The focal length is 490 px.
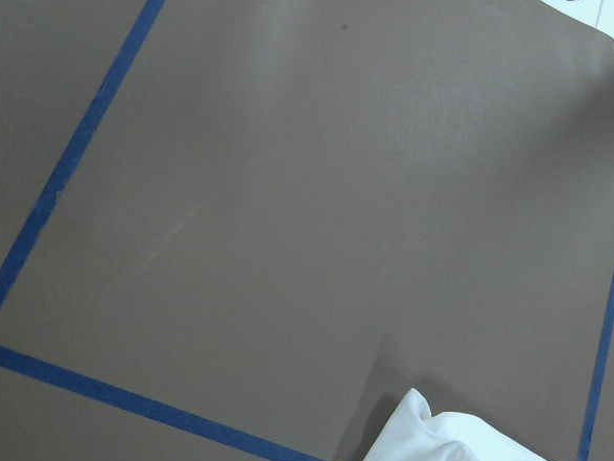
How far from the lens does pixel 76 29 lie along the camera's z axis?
0.974ft

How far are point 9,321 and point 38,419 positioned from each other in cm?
5.5

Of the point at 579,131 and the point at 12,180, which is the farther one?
the point at 579,131

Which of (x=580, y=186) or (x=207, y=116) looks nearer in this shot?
(x=207, y=116)

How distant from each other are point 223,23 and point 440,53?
164 millimetres

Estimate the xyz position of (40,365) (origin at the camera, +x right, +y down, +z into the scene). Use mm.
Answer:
(-144, 73, 260)

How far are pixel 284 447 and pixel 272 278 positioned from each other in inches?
3.98

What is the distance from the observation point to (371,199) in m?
0.333

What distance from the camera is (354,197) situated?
330 millimetres

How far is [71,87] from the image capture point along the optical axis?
0.290 meters

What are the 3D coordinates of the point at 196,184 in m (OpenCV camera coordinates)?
(-0.068, -0.028, 0.301)

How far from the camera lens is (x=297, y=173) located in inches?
12.63

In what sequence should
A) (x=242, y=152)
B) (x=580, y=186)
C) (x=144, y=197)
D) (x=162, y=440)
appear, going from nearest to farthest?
(x=162, y=440)
(x=144, y=197)
(x=242, y=152)
(x=580, y=186)

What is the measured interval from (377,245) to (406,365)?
0.081 meters

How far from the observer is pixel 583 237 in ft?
1.247

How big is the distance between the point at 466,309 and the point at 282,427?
0.488 ft

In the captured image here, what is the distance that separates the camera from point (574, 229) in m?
0.379

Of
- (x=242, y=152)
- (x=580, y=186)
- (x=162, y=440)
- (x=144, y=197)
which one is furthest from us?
(x=580, y=186)

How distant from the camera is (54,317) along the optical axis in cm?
26.6

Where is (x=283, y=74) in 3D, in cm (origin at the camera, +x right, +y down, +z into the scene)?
(-1.6, -10.6, 33.1)

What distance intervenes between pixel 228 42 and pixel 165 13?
1.70 inches

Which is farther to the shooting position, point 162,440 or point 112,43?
point 112,43

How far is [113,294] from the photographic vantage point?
10.88 inches
